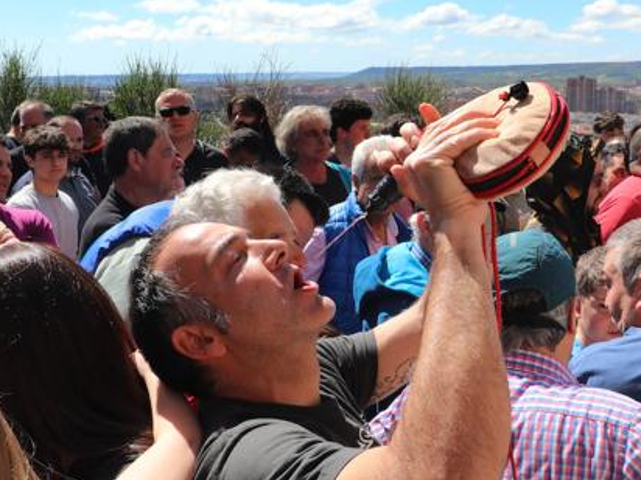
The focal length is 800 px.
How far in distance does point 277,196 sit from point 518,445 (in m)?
0.78

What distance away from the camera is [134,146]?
3957 mm

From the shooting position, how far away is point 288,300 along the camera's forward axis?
1.48 meters

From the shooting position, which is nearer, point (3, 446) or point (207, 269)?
point (3, 446)

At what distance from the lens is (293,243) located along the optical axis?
177cm

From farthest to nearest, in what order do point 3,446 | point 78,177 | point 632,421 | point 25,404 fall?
point 78,177 → point 632,421 → point 25,404 → point 3,446

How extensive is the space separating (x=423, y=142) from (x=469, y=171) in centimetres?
10

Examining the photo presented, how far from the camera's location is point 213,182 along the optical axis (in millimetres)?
1833

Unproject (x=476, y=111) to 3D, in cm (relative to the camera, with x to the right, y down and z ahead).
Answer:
(24, -20, 127)

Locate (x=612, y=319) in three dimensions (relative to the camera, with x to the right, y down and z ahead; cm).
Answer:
(98, 27, 276)

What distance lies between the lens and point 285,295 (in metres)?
1.48

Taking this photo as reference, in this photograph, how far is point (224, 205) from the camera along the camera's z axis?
68.2 inches

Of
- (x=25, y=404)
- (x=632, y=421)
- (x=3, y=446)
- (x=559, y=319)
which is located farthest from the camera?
(x=559, y=319)

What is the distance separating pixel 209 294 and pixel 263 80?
37.8 feet

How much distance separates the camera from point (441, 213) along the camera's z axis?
119 cm

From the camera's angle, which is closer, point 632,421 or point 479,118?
point 479,118

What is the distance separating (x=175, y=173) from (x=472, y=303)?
3.27m

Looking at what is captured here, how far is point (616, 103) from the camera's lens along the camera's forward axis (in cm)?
1148

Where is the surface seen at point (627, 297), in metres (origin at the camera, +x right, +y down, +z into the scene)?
(0.96, 0.18, 2.59)

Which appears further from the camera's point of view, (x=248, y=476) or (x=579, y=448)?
(x=579, y=448)

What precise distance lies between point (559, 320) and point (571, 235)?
4.12 feet

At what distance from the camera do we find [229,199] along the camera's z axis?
5.78ft

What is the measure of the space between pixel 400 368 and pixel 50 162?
3.89m
